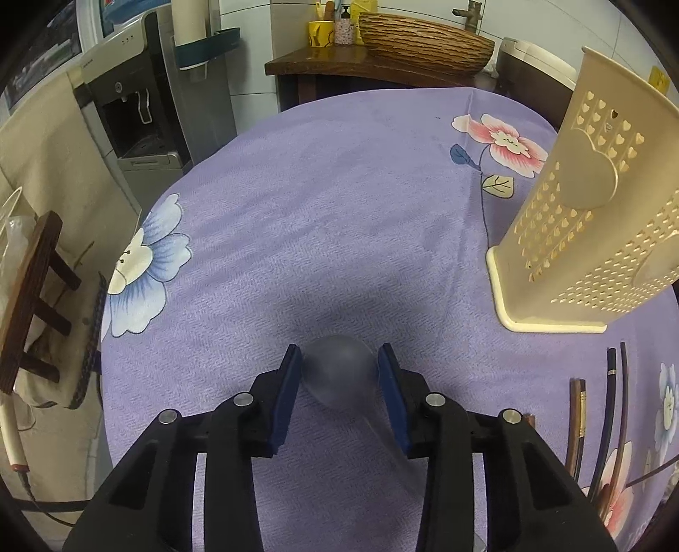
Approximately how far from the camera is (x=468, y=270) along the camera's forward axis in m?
0.153

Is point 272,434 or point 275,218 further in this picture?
point 275,218

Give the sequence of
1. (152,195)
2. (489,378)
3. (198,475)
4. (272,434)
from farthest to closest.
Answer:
1. (152,195)
2. (489,378)
3. (198,475)
4. (272,434)

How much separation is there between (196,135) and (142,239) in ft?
1.972

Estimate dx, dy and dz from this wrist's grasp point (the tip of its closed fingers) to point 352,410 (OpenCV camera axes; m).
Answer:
(0.006, 0.025, -0.017)

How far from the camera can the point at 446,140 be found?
0.230m

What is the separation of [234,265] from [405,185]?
0.450 ft

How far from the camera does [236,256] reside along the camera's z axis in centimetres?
15.3

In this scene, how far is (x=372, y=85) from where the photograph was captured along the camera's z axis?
0.523 m

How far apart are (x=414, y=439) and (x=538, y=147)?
422 millimetres

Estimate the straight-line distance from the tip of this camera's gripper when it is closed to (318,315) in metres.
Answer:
0.023

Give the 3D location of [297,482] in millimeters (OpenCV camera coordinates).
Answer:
(-20, 92, 95)

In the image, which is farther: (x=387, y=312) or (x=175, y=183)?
(x=175, y=183)

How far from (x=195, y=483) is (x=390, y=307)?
145 mm

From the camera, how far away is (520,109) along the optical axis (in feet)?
1.003

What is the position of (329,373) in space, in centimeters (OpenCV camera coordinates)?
(-0.5, 4.1, 11.5)

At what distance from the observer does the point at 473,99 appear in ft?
0.947

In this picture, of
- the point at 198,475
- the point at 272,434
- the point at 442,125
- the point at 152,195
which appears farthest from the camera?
the point at 152,195

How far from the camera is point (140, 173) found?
22.61 inches

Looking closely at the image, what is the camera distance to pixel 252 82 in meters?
0.563

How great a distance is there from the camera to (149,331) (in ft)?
0.417

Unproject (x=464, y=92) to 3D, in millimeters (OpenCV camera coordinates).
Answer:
(195, -304, 294)

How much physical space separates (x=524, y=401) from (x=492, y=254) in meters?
0.099

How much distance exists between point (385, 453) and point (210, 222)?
17.9 cm

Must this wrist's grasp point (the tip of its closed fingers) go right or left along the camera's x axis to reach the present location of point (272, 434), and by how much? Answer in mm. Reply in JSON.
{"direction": "left", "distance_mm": 20}

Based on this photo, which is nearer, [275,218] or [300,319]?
[300,319]

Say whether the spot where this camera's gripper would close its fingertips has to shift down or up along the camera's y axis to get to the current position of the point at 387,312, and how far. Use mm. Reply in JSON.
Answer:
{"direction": "up", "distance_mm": 20}
